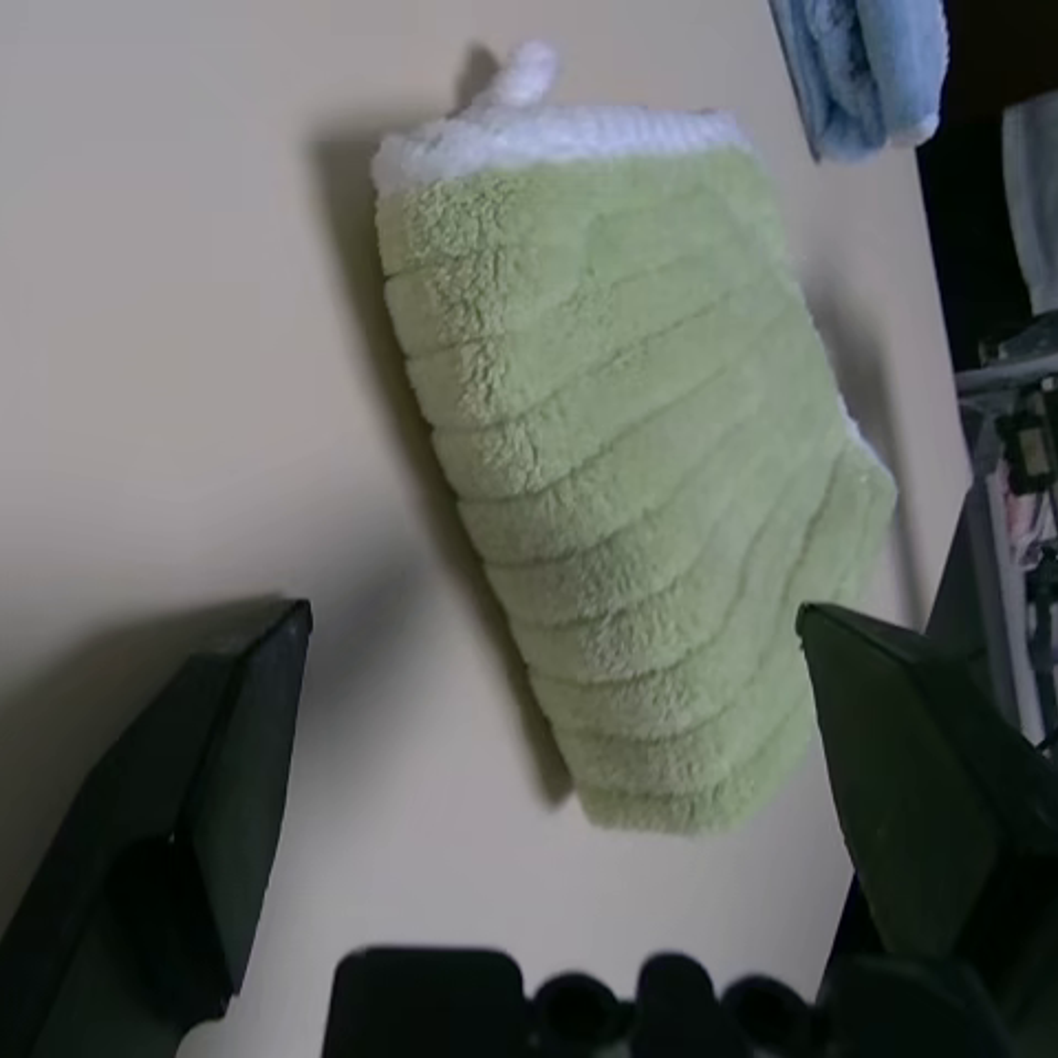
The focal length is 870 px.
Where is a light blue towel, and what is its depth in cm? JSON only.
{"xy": [865, 60], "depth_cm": 38.6}
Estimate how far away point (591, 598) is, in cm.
15.5
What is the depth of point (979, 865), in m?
0.08
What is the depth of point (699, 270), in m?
0.19
